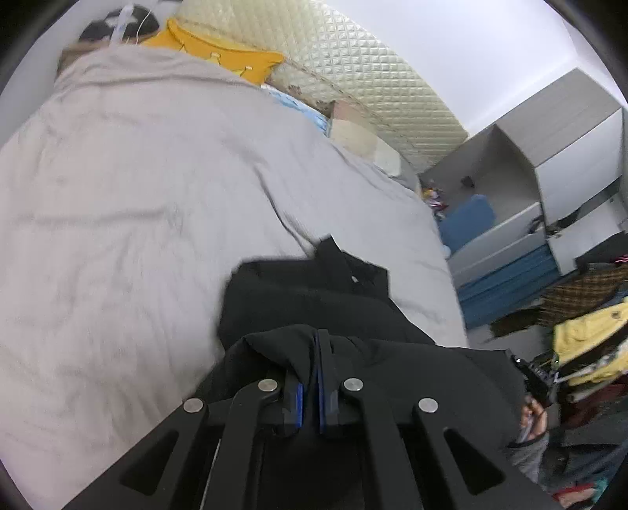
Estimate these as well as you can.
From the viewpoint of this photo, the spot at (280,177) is 58.9 cm away.
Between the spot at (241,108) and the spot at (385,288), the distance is 69.5 cm.
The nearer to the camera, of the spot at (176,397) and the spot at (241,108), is the spot at (176,397).
